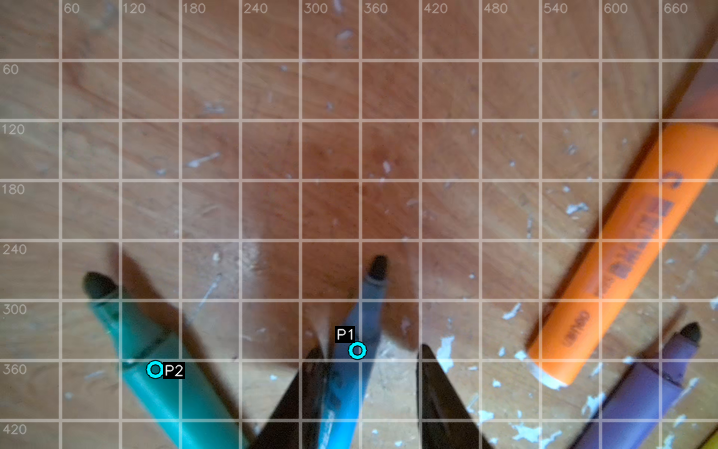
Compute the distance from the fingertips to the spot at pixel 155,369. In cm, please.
6.5cm

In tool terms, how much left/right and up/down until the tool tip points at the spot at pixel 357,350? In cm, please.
left: 0.2cm, up: 1.1cm

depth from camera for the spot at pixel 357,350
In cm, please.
8.6cm

